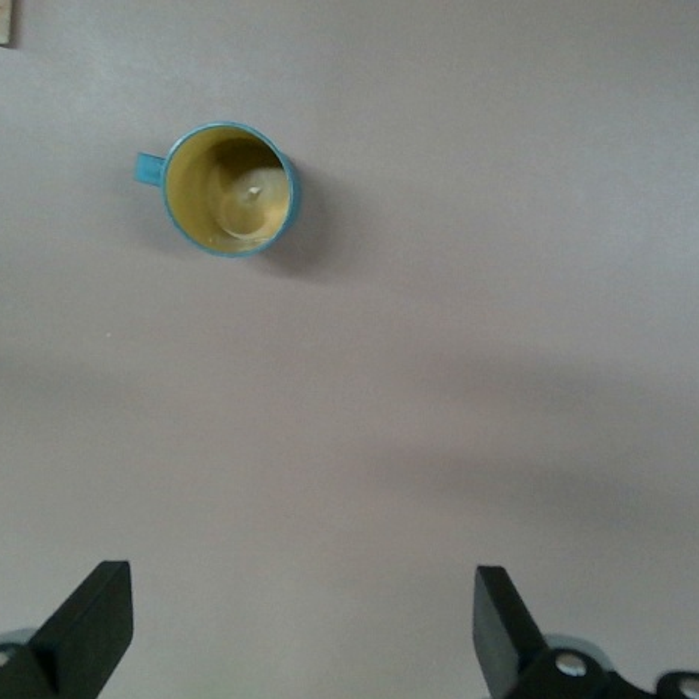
The TCP must translate sideways to align with the cup at (227, 181), by 3.1 inches to the left.
The cup at (227, 181) appears at a camera distance of 17.7 inches.
